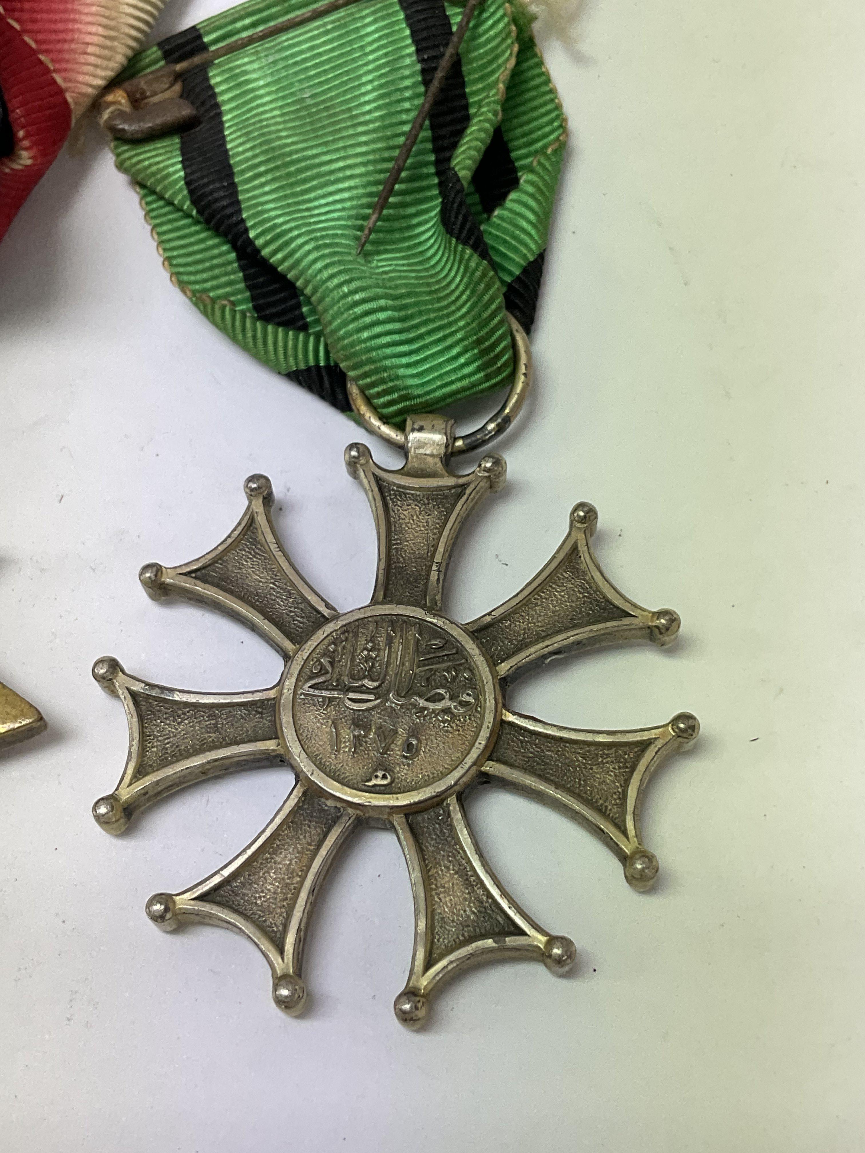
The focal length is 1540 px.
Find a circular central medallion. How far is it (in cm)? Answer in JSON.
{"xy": [388, 708], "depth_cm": 10.2}
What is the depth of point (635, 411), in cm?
11.5
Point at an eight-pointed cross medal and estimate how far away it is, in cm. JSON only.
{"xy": [389, 721], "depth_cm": 10.2}
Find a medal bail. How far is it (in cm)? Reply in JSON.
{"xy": [471, 437], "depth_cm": 11.3}
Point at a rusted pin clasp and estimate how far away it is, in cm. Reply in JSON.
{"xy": [147, 106], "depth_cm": 12.4}
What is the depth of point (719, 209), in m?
0.122
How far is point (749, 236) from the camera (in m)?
0.121
